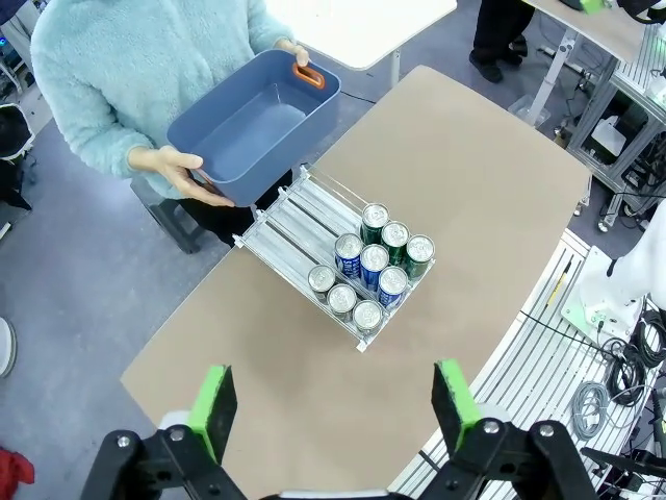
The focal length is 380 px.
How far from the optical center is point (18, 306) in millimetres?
1775

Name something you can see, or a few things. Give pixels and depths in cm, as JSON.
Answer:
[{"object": "empty dark blue tub", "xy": [251, 124], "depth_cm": 67.8}, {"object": "white dispenser", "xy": [276, 245], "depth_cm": 83.2}]

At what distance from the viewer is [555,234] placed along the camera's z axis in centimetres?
79.7

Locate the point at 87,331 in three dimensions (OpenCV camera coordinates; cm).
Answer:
(-134.2, 42.8, 170.5)

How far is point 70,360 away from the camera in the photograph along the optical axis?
64.77 inches

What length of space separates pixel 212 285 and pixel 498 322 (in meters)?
0.634

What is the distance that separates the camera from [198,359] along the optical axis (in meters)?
0.757

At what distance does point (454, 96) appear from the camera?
95.9 centimetres

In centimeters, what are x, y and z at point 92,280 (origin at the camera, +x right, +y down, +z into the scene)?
(-136.8, 15.6, 181.0)

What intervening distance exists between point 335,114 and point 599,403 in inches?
37.56

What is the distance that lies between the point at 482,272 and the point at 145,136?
0.747 metres

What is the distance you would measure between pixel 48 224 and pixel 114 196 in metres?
0.586

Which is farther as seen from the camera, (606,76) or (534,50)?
(534,50)

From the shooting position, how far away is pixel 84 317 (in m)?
1.736

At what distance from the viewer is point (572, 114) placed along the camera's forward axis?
6.604 feet

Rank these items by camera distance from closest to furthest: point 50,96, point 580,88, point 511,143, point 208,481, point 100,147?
point 208,481, point 50,96, point 100,147, point 511,143, point 580,88

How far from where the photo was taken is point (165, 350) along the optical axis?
76.7 cm

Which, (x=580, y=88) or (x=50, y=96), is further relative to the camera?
(x=580, y=88)
